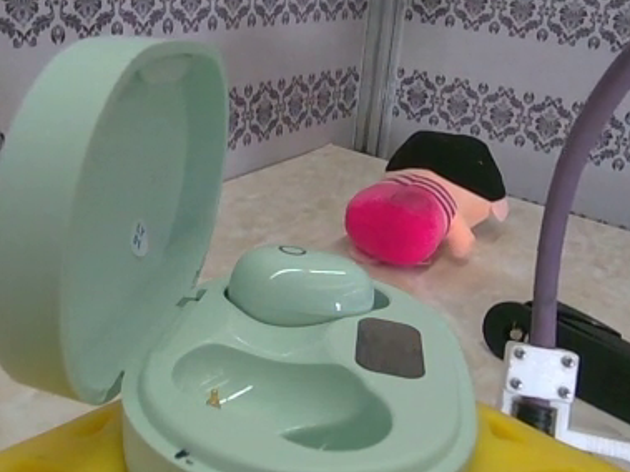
Between the surface at <319, 216> and the seated earbud at <300, 285>, the lens is nearest to the seated earbud at <300, 285>.
Between the surface at <105, 183> and the surface at <313, 241>, the object deeper in the scene is the surface at <313, 241>.
Of the surface at <489, 177> and the lid at <95, 223>, the more remote from the camera is the surface at <489, 177>.
